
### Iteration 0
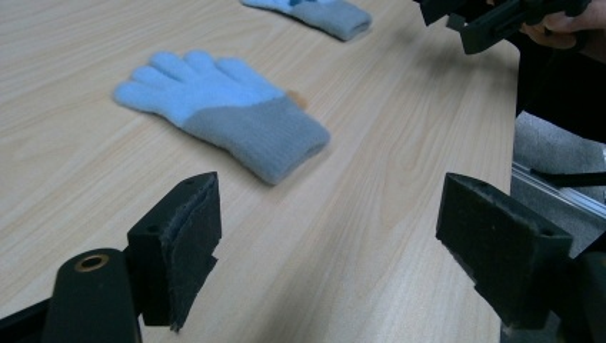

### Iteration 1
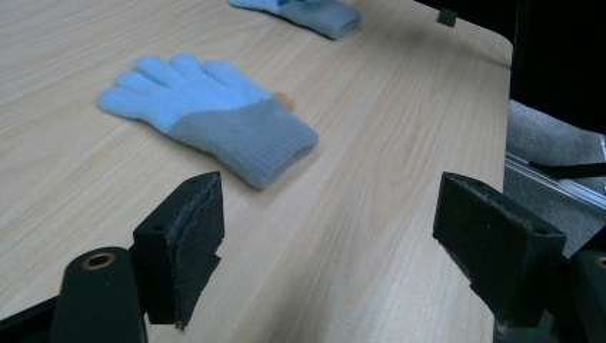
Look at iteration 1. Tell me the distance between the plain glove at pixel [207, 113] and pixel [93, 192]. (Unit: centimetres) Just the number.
7.3

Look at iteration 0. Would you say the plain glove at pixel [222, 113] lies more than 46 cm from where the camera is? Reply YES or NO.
NO

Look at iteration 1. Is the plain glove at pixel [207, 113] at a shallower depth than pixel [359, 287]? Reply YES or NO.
NO

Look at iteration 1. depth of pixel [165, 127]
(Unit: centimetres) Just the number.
17.9

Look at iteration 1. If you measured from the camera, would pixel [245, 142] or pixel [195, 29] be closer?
pixel [245, 142]

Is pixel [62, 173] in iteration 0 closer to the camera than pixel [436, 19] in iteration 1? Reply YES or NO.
YES

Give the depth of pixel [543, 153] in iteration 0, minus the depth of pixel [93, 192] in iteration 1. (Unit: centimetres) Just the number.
116.9

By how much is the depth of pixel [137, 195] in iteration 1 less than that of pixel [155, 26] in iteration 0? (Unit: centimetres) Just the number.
9.4

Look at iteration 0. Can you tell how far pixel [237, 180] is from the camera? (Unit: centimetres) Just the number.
17.4

